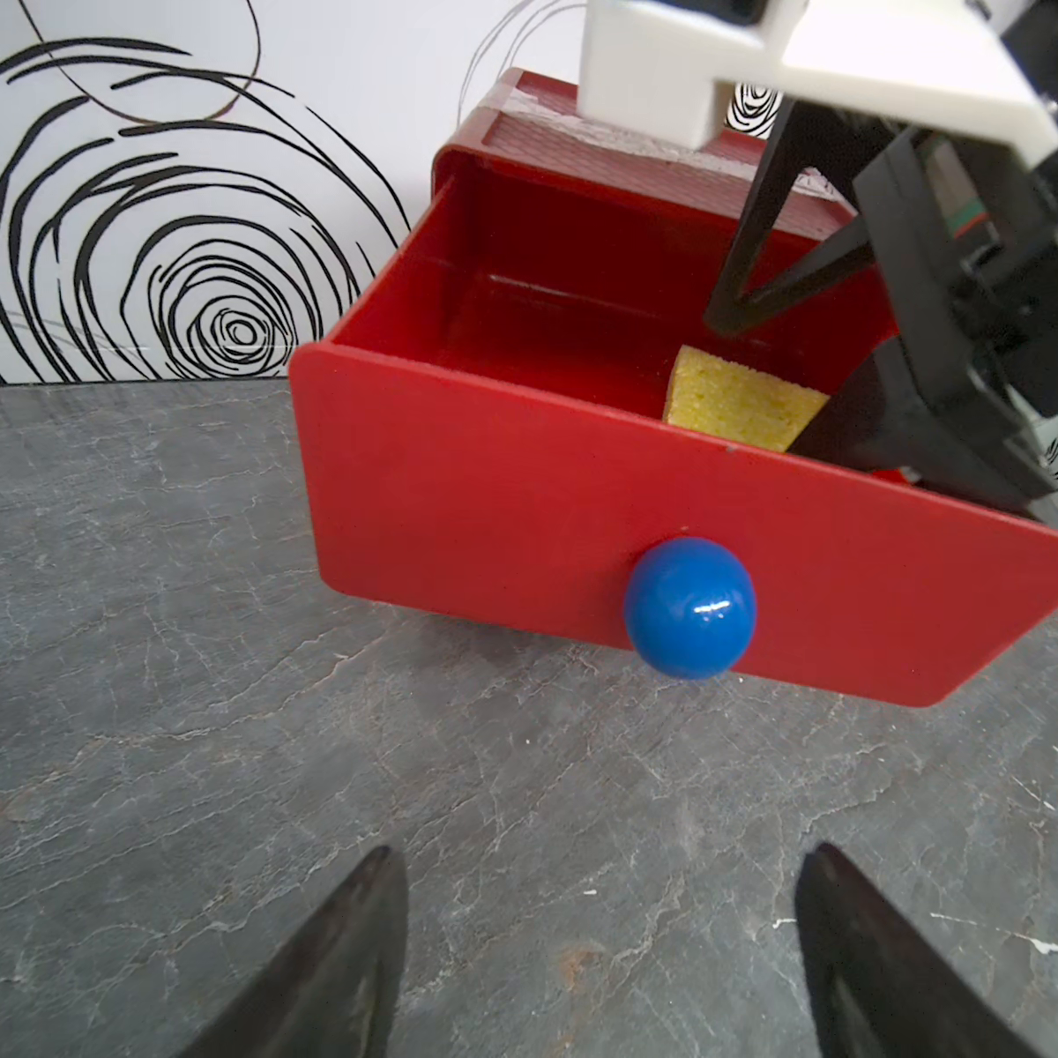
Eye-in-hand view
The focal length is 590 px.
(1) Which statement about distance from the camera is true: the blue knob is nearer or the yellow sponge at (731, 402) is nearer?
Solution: the blue knob is nearer
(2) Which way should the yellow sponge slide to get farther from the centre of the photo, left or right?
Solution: right
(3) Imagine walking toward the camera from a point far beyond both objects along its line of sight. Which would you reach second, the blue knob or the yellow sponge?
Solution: the blue knob
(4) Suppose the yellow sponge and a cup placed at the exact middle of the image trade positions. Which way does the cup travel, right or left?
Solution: right
